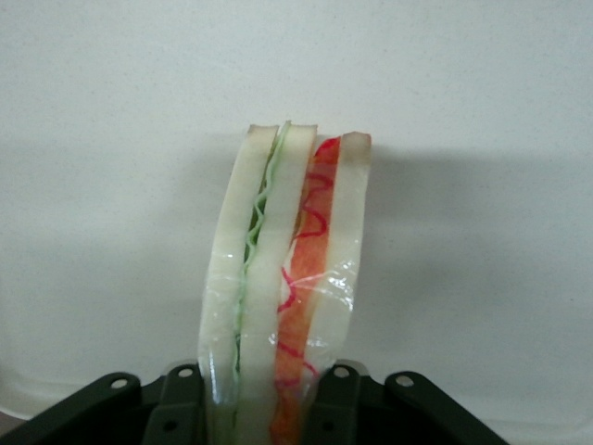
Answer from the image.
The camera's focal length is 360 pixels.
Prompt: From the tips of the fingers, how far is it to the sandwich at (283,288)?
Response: approximately 6.4cm

